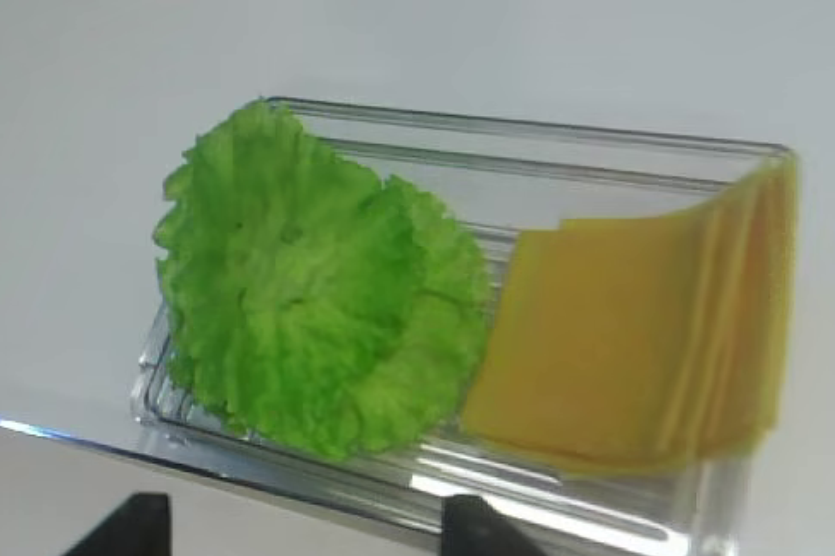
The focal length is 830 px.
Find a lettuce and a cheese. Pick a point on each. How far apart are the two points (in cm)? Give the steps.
Lettuce: pixel (320, 308), depth ≈ 31.5 cm
Cheese: pixel (628, 343), depth ≈ 26.8 cm
Gap across the image ≈ 9.9 cm
Depth gap = 31.5 - 26.8 = 4.7 cm
Straight-line distance = √(gap across the image² + depth gap²) = √(9.9² + 4.7²) = 11.0 cm
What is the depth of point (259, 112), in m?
0.30
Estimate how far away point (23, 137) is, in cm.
44.7
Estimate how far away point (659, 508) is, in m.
0.28
